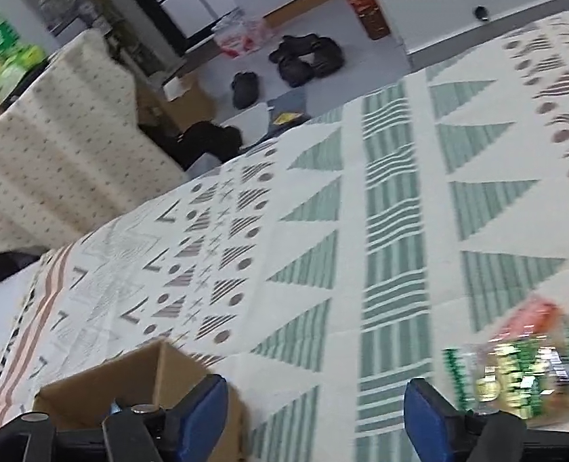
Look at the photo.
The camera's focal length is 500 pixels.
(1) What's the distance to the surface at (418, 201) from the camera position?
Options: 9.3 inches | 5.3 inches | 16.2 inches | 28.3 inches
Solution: 16.2 inches
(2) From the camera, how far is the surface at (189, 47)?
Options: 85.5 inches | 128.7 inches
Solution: 128.7 inches
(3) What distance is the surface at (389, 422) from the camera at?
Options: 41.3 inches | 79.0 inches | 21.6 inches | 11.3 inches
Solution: 11.3 inches
